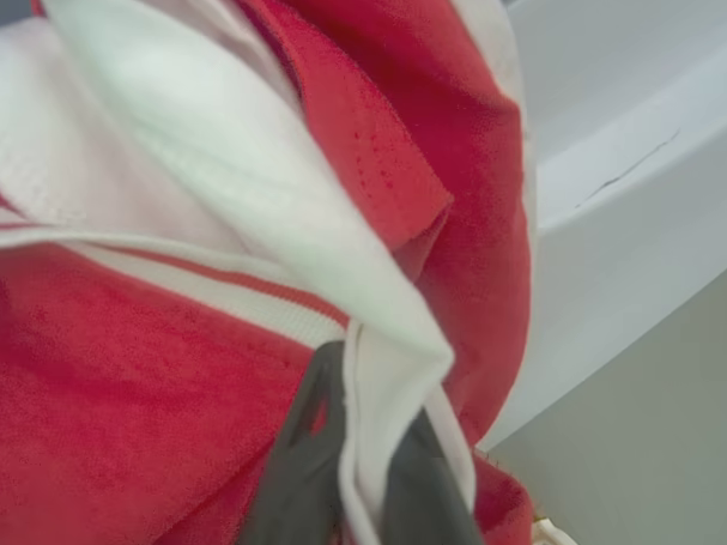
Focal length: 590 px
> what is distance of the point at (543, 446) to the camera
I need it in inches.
21 inches
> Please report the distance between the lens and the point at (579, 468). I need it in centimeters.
54 centimeters
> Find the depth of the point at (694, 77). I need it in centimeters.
18 centimeters
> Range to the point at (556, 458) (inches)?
21 inches
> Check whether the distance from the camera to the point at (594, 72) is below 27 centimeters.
yes
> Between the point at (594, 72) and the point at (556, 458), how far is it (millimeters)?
431 millimeters
